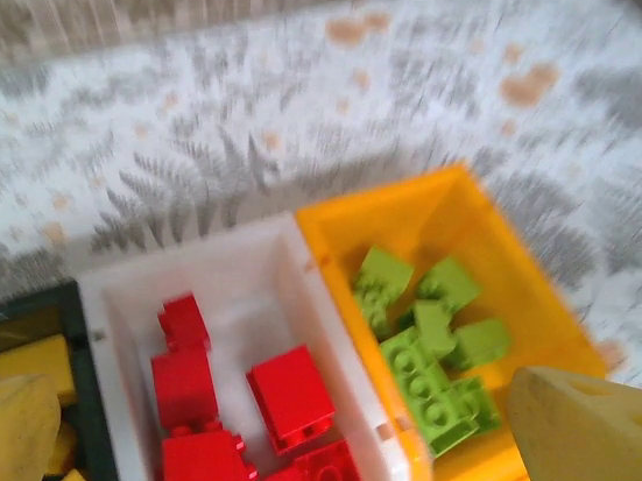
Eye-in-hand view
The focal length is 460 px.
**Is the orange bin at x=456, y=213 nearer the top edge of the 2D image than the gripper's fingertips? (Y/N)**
Y.

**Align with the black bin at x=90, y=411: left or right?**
I'm going with left.

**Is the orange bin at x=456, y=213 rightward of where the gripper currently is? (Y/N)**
Y

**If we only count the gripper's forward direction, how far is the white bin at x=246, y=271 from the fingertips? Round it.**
17 cm in the pointing direction.

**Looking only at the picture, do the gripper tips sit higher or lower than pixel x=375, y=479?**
In the picture, the gripper tips appear higher than pixel x=375, y=479.

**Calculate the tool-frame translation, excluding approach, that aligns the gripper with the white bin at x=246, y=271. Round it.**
The in-plane displacement from the gripper axis to the white bin at x=246, y=271 amounts to 2 cm left and 7 cm down.

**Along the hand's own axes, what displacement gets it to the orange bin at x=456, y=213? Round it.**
You'd move 12 cm right, 5 cm down and 20 cm forward.

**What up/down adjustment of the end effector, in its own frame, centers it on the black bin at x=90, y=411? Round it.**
Looks like 9 cm down.

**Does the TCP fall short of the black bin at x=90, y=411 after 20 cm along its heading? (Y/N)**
N

